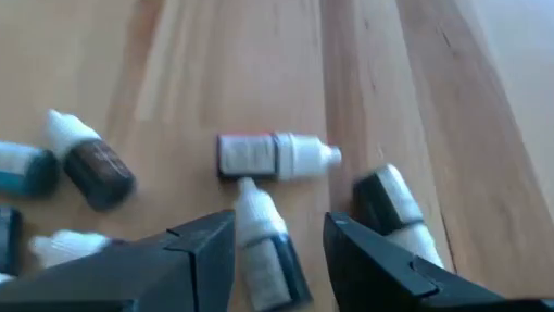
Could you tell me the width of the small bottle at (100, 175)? Approximately 0.7 inches.
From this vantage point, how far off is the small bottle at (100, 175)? Approximately 5.1 inches.
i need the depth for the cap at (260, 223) Approximately 4.7 inches.
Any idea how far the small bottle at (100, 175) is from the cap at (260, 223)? Approximately 2.4 inches.
